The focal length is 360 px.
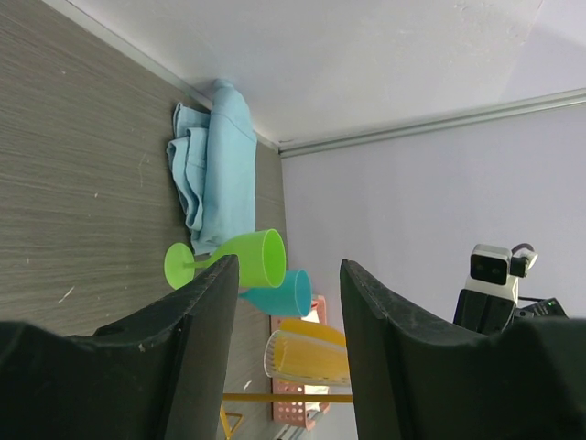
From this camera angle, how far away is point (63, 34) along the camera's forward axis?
1.376ft

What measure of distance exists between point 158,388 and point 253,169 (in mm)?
679

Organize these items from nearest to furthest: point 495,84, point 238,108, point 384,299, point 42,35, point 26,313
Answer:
point 384,299 < point 26,313 < point 42,35 < point 238,108 < point 495,84

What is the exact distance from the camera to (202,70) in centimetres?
63.8

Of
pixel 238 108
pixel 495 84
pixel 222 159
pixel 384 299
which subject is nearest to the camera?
pixel 384 299

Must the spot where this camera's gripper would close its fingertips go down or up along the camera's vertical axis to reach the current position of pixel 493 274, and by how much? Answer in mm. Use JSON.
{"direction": "down", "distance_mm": 47}

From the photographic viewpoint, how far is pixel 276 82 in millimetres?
709

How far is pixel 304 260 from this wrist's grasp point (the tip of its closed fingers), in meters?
0.91

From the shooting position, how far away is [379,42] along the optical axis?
1.967 feet

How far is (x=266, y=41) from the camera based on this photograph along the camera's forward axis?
57.3 centimetres

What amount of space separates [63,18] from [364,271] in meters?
0.49

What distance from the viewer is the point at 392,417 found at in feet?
0.24

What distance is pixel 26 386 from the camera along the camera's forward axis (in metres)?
0.04

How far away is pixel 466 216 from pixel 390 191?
0.20 meters

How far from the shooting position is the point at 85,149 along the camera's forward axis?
16.99 inches

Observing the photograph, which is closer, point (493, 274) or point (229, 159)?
point (493, 274)

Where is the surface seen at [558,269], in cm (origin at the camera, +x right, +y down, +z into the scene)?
(62.8, 11.2, 83.9)

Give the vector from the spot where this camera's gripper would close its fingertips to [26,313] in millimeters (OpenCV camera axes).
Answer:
(-259, 73, 197)

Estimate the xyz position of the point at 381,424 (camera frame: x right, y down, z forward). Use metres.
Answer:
(0.020, 0.047, 0.082)

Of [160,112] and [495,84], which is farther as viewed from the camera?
[495,84]

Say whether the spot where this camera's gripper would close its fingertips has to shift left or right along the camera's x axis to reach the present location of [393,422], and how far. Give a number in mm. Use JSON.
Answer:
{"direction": "right", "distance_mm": 23}

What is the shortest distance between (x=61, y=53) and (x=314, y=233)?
759 mm

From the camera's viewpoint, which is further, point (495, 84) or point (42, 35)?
point (495, 84)

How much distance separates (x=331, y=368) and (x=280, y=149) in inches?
30.29

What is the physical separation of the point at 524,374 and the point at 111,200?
498 mm

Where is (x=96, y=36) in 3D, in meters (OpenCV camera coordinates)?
(-0.258, -0.243, 0.466)

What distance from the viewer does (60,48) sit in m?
0.41
